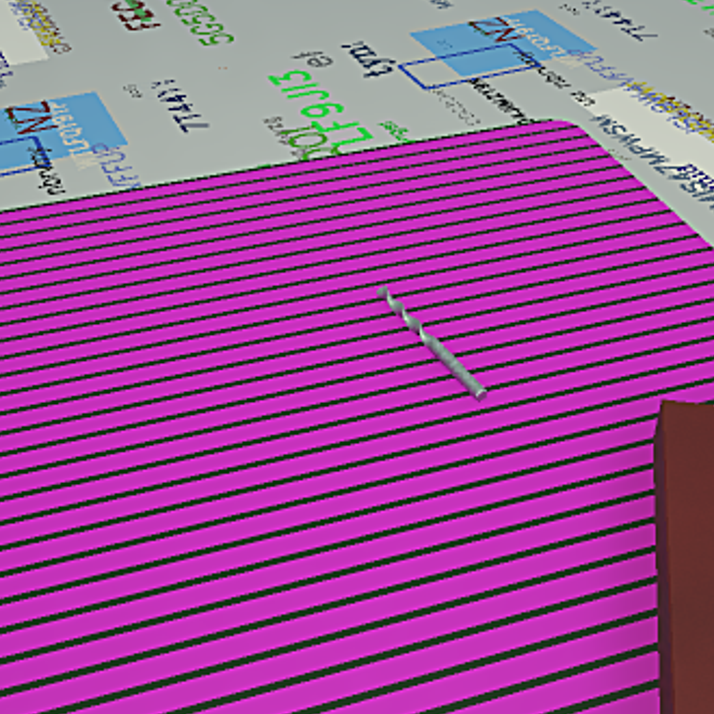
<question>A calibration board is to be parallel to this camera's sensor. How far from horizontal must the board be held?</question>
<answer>Approximately 52°</answer>
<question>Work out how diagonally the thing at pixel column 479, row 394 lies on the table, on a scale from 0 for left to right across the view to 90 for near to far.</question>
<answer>Approximately 62°</answer>
